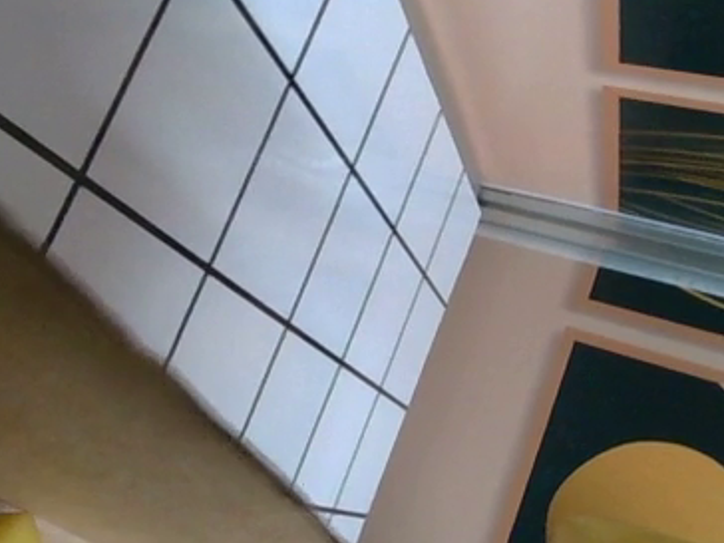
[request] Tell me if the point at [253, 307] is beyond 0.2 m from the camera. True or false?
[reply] True.
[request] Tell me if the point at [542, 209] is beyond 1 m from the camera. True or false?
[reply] False.
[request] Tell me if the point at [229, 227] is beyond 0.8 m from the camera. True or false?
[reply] False.
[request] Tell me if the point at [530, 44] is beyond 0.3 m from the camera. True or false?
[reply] True.
